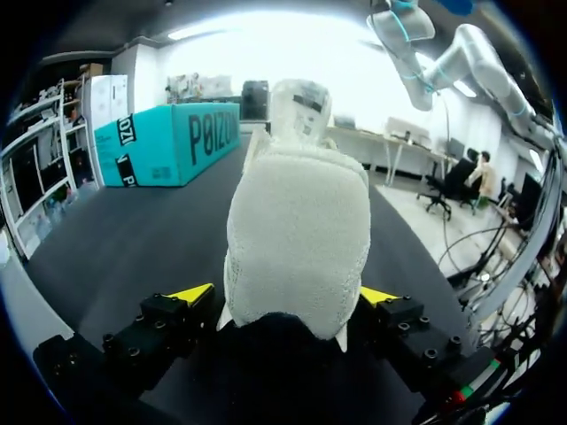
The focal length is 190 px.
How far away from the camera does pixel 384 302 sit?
0.237 feet

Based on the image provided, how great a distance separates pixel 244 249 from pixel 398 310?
7.0cm

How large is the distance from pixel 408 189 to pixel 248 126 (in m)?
2.907

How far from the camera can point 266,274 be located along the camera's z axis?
0.218 feet

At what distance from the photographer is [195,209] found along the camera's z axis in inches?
9.97

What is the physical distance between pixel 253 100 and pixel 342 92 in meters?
1.434

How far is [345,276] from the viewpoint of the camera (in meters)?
0.065

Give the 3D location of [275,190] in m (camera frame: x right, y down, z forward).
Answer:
(-0.003, -0.009, 0.063)

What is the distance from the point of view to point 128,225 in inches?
8.04

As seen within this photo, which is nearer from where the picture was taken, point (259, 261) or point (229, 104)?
point (259, 261)

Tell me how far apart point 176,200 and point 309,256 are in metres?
0.283

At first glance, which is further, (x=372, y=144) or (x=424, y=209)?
(x=372, y=144)

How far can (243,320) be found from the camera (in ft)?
0.236

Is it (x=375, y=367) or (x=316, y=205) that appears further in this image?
(x=375, y=367)

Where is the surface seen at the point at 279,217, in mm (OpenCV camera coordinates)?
(-2, 0, 64)

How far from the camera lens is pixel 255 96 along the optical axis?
2.202 meters

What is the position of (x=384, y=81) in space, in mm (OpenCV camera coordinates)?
(1722, -2360, 2256)

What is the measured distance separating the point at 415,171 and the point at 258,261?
4137 mm

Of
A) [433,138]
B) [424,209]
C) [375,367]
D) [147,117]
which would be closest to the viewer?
[375,367]

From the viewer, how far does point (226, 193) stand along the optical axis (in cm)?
30.1

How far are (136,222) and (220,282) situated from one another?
17.8 cm

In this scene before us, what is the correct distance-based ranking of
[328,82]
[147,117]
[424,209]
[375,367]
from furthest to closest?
[328,82], [424,209], [147,117], [375,367]

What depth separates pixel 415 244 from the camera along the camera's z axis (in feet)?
0.718
